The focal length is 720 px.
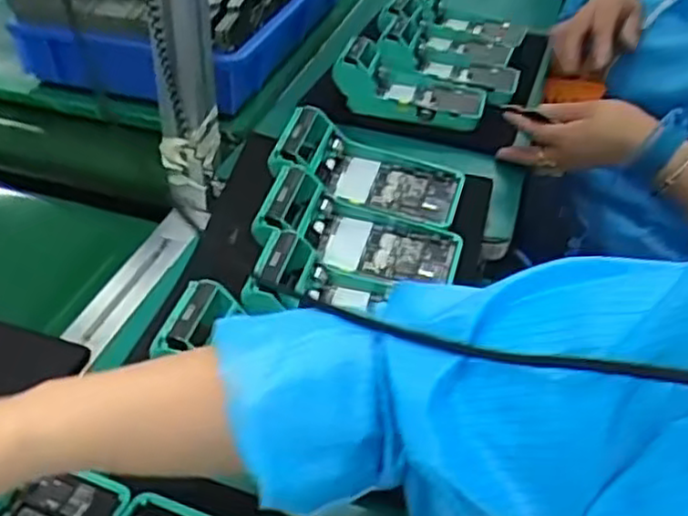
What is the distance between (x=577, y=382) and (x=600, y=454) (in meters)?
0.030

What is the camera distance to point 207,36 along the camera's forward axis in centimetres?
65.5

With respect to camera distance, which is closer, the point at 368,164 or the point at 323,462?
the point at 323,462

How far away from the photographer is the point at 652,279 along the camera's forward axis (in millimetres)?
314

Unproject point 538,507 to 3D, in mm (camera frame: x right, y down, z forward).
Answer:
(85, 109, 320)

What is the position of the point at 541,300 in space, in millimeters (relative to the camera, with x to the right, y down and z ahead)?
(92, 20, 341)

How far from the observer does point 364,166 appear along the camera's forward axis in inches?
26.61

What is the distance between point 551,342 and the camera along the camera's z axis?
1.023 ft

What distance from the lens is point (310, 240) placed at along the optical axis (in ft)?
1.972

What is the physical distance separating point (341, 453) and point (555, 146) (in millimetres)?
418

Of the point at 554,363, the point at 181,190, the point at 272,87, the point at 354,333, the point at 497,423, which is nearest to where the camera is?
the point at 554,363

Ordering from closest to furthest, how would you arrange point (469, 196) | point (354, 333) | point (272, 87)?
point (354, 333)
point (469, 196)
point (272, 87)

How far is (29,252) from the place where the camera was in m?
0.928

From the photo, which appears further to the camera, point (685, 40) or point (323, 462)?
point (685, 40)

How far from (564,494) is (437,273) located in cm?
30.9

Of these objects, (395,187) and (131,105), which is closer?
(395,187)

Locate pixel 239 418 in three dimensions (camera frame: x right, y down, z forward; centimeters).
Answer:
(-5.1, 7.8, 34.8)

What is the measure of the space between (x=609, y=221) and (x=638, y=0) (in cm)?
22.2

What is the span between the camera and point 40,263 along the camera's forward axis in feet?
3.096

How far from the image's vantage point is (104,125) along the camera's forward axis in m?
0.762

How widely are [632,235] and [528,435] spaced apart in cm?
51.3

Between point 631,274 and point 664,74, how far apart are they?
38.1 centimetres

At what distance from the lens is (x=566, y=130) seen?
2.133 ft
